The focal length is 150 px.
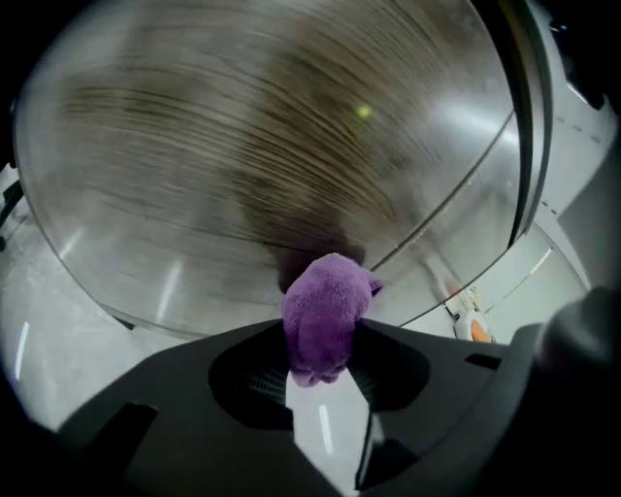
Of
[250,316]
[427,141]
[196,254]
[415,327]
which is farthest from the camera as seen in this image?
[415,327]

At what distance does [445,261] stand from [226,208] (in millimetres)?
227

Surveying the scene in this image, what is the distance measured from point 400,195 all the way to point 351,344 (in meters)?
0.092

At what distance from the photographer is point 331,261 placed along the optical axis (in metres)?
0.087

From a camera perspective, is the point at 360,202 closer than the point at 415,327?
Yes

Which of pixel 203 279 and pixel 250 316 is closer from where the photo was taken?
pixel 203 279

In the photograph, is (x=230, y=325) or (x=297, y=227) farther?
(x=230, y=325)

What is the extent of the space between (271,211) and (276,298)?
93 mm

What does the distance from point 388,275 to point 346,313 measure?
87 mm

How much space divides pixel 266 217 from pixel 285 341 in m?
0.073

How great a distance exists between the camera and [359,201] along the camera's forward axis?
2.89 inches

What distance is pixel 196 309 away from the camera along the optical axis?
13.1 centimetres

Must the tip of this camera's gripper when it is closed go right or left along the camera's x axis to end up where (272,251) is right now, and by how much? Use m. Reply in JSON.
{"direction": "left", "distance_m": 0.033}

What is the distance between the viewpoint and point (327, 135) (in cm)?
4.9

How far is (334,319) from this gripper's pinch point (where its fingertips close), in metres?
0.039

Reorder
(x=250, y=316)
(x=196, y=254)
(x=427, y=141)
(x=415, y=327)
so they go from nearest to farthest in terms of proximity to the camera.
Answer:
(x=427, y=141)
(x=196, y=254)
(x=250, y=316)
(x=415, y=327)

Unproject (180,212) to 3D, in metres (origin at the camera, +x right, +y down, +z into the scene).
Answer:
(-0.066, -0.019, 0.058)

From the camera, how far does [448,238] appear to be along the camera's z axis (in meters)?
0.114

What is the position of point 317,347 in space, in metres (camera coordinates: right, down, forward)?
(0.003, 0.056, 0.075)

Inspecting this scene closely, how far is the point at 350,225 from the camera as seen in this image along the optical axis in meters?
0.085

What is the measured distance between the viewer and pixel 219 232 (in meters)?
0.072

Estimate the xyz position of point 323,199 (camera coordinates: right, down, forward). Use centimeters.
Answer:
(0.5, -2.5, 7.0)

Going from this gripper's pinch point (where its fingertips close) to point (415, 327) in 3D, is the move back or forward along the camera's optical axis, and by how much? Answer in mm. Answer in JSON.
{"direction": "forward", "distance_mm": 949}

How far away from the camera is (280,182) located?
2.37 inches

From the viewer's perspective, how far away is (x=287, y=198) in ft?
0.218

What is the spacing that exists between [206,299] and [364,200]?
0.155 metres

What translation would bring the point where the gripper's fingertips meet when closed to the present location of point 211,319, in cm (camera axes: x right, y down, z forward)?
(-13.9, 3.7, 4.6)
